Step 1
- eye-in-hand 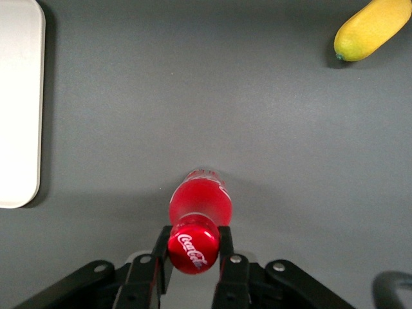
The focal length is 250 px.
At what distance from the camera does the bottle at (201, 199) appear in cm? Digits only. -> 17.0
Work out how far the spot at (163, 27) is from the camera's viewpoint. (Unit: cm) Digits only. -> 30.6
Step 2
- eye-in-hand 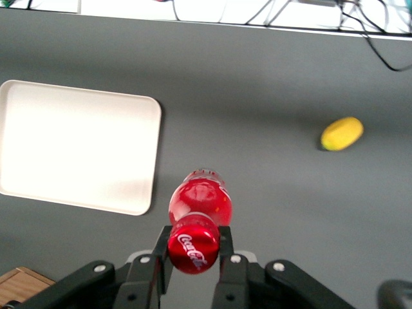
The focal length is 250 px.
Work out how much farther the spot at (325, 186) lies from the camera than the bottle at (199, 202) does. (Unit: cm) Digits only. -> 37.5
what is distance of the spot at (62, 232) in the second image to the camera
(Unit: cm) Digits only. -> 58.1
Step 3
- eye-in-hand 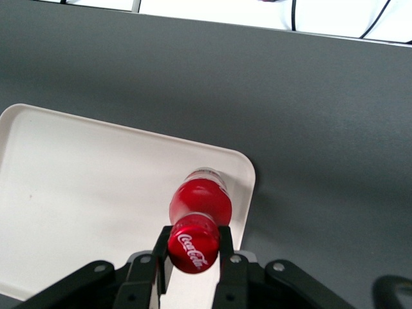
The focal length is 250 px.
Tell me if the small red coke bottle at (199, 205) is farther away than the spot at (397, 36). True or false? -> False
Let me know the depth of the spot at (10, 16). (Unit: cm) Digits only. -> 37.3
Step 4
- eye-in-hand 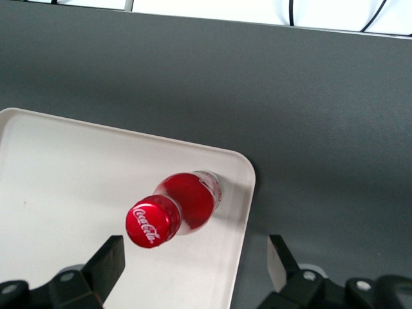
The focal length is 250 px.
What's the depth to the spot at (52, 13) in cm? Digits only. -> 35.4
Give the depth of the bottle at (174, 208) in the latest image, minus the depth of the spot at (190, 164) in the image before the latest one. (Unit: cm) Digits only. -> -18.5
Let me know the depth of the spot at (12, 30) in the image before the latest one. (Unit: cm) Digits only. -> 37.2
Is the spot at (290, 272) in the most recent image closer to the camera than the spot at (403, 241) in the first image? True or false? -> True
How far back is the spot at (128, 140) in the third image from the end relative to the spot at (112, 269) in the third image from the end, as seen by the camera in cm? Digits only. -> 45.4
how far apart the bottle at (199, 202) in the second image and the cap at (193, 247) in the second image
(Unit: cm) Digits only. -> 5.1
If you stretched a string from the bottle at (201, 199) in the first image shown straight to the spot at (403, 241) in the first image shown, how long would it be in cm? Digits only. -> 29.9
